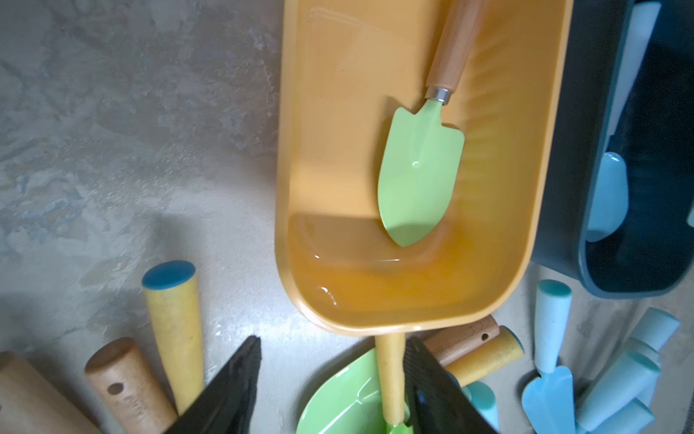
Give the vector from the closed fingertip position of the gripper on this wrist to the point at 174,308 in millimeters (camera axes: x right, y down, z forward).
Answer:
(-90, -2, 36)

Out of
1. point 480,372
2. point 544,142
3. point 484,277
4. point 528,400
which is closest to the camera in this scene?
point 544,142

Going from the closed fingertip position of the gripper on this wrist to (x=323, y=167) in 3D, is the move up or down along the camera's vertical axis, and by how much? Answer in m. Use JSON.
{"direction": "up", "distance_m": 0.080}

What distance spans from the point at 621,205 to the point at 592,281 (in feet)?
0.400

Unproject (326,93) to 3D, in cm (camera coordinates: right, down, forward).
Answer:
(-0.9, -7.5, 16.4)

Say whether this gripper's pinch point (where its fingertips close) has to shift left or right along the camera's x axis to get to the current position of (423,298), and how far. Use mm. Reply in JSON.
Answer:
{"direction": "right", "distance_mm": 56}

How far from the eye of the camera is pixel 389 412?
0.619 feet

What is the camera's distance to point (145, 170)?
0.150 m

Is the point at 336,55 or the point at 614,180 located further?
the point at 614,180

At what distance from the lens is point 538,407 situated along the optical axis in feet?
0.897

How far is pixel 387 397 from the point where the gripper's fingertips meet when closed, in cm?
13.0

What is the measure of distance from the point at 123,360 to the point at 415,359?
0.155m

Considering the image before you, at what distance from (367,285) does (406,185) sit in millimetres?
76

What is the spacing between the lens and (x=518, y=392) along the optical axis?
10.72 inches

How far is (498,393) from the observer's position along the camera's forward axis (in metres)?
0.263

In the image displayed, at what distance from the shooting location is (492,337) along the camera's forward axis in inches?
7.93

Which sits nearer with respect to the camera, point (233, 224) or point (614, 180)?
point (233, 224)

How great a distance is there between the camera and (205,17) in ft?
0.488

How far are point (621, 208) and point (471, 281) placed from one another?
0.722 ft

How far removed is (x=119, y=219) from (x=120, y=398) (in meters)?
0.095

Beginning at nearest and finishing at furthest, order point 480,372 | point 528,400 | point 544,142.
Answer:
point 544,142 < point 480,372 < point 528,400

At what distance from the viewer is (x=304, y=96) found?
0.522ft

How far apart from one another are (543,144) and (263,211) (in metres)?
0.180

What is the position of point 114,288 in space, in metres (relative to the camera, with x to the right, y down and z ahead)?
(-0.143, 0.045, 0.153)

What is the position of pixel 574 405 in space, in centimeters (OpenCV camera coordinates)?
(29.5, 22.8, 30.5)

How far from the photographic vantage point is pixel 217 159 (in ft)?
0.526

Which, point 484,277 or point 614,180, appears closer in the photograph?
point 484,277
